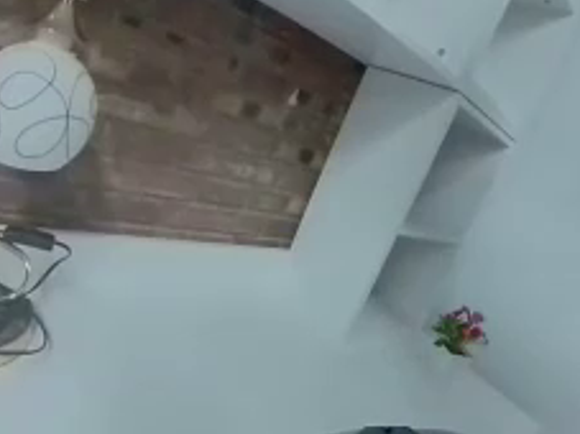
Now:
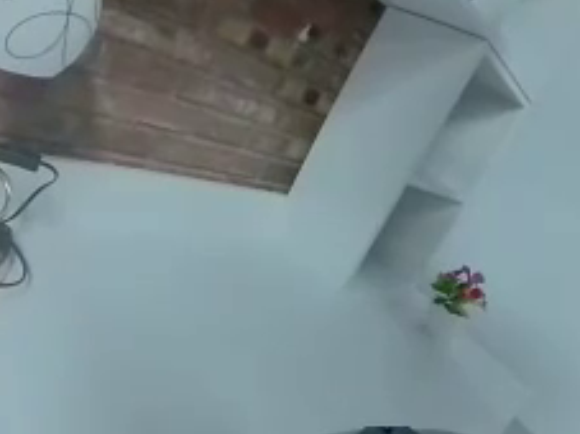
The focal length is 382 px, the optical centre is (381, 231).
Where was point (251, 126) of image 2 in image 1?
[251, 188]
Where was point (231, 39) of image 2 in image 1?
[224, 111]
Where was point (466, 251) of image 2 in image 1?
[465, 292]
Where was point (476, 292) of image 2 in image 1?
[476, 331]
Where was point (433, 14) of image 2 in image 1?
[408, 71]
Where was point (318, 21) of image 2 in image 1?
[304, 86]
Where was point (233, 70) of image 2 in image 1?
[229, 138]
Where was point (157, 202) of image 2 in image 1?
[165, 266]
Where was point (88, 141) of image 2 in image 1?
[99, 214]
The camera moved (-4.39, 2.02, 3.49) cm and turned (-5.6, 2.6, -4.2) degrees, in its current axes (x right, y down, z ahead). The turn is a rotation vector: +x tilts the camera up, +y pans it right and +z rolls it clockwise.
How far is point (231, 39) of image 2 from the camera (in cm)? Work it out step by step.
Match in image 1: (224, 111)
Lens distortion: too large to triangulate
Estimated depth ≈ 60.1 cm
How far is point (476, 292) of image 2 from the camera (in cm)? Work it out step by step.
Match in image 1: (476, 331)
Lens distortion: small
Without the rotation = (476, 331) rotated by (5.6, -2.6, 4.2) degrees = (450, 297)
Parallax in x = 450 - 476 = -26 px
Pixels from centre = 450 - 381 = 69 px
Depth = (focal length · move right - pixels from centre · move ahead) / parallax = (382 · (-4.39) - 69 · 3.49) / (-26) = (-1676.98 - 240.81) / (-26) = -1917.79 / (-26) = 73.8 cm
